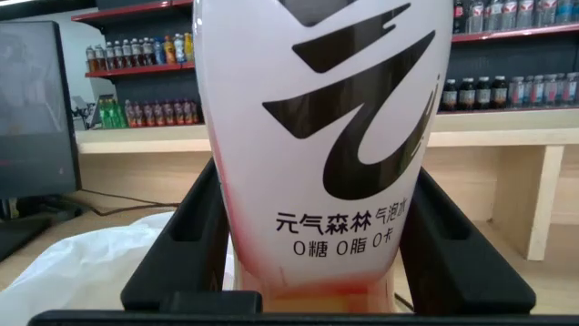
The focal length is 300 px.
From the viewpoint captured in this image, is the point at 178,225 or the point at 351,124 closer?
the point at 351,124

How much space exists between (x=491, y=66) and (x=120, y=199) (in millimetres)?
2011

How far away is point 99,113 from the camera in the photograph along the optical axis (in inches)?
79.61

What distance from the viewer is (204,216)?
3.56 inches

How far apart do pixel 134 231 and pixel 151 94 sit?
225.4 cm

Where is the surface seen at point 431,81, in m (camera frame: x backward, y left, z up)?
(-0.065, -0.031, 0.018)

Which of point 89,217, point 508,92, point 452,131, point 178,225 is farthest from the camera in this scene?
point 508,92

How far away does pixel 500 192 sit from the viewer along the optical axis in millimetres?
463

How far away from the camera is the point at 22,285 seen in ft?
0.788

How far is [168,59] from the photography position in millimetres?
1908

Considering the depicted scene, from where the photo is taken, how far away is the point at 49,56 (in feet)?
1.592

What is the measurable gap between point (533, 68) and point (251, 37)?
2226 mm

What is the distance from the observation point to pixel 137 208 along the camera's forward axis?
630 millimetres

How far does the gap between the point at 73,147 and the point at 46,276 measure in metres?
0.315

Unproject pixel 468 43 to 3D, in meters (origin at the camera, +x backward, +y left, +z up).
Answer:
(-1.731, -1.033, 0.693)

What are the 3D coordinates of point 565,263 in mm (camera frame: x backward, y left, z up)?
(-384, -353, -128)

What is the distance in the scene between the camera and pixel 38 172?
1.609 feet

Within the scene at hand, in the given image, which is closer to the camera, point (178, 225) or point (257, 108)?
point (257, 108)

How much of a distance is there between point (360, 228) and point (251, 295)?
0.101 feet

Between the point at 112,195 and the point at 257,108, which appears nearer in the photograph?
the point at 257,108

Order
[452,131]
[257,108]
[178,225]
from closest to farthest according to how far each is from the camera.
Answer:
[257,108] < [178,225] < [452,131]

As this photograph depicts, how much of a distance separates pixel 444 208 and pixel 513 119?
0.411 meters

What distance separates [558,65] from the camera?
1.678 m
